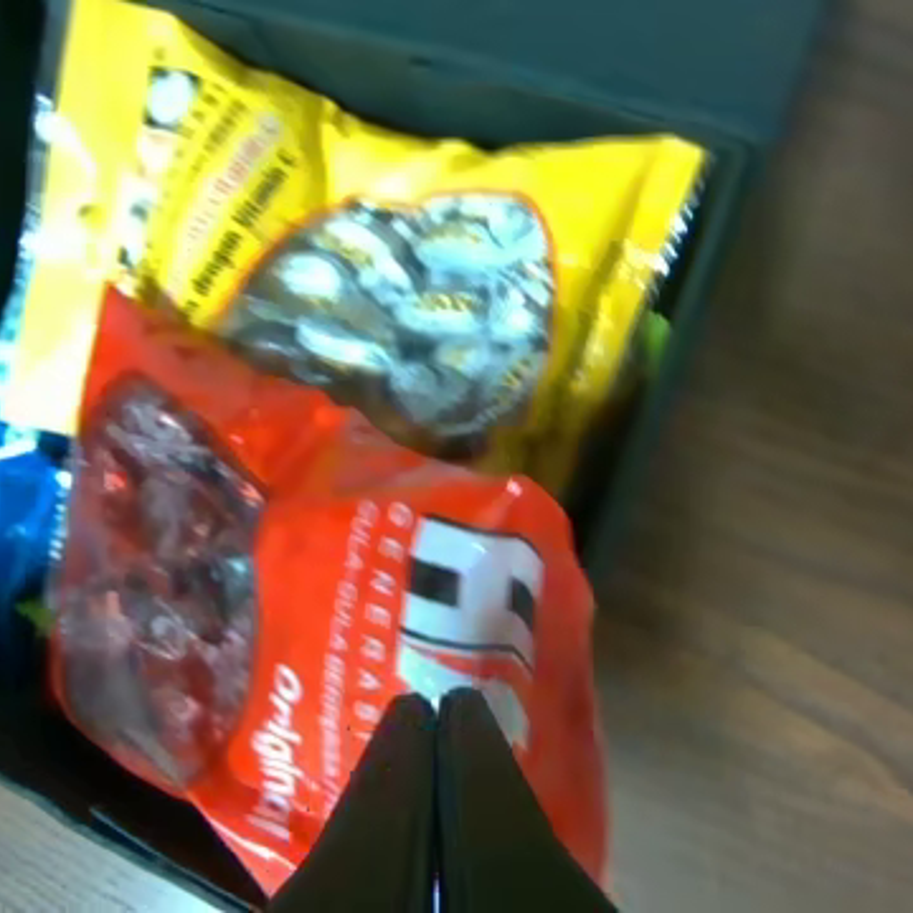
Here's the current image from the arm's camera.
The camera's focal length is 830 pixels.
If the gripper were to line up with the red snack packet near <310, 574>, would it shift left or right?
Hmm, left.
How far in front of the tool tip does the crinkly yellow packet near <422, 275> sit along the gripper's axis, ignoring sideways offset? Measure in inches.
Estimated 4.9 in.
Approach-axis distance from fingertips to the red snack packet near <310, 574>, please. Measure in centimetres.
Around 4.2 cm forward.
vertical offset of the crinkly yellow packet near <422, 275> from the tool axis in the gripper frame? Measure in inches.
Shift 1.1 in up.
